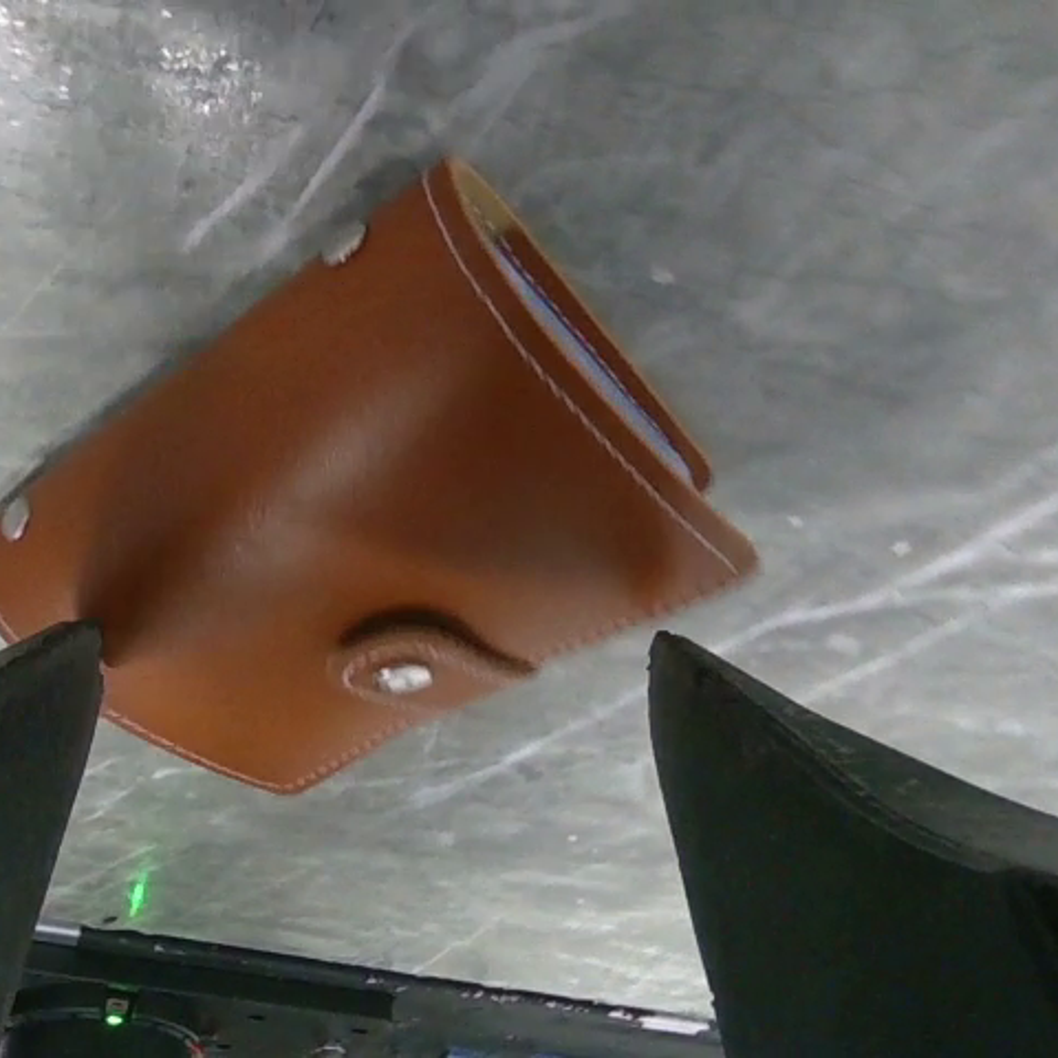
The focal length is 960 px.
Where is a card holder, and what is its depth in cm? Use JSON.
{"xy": [382, 508], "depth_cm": 13.1}
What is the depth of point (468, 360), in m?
0.116
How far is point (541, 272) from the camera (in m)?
0.126
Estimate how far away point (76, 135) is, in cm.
11.8
